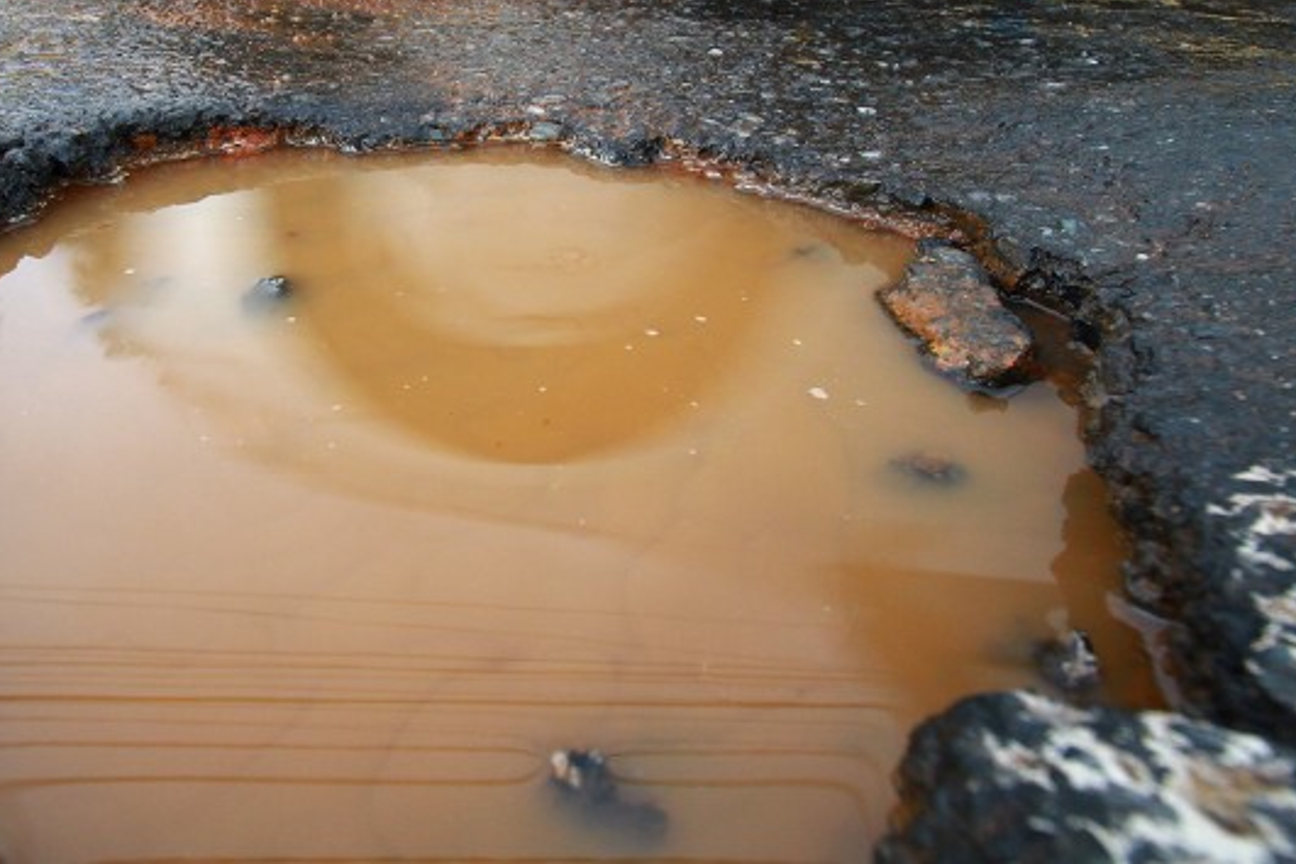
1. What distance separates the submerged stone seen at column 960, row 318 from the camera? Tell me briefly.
70.0 centimetres or so.
